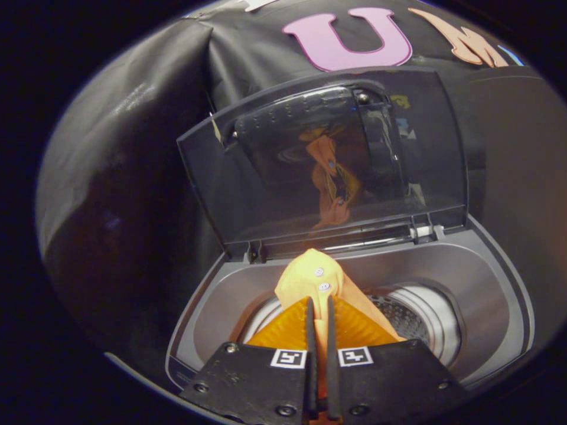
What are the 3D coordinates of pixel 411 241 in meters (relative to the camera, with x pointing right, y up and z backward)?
(0.145, -0.038, -0.185)

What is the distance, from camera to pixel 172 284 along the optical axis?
11.47 inches

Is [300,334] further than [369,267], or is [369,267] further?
[369,267]

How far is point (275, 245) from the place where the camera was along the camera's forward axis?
0.260 metres

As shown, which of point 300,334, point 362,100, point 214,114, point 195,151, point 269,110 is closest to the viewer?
point 300,334

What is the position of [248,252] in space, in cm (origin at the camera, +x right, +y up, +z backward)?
(-5.0, -6.3, -26.6)

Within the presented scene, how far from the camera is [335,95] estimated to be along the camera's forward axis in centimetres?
14.6

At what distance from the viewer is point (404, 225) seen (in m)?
0.192

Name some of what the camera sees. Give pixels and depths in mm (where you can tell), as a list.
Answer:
- grey top-loading washing machine (473, 277): 108 mm
- black cloth booth wall (130, 147)
- orange garment (312, 277)

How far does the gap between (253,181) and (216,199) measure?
0.067m

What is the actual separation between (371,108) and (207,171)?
21.1 centimetres

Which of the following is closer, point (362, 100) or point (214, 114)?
point (362, 100)

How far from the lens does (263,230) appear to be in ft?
0.850

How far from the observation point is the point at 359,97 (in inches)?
5.72

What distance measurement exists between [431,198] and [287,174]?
16.6 cm

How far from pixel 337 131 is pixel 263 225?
16.0 cm

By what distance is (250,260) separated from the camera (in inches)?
10.38

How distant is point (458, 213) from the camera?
0.155 m
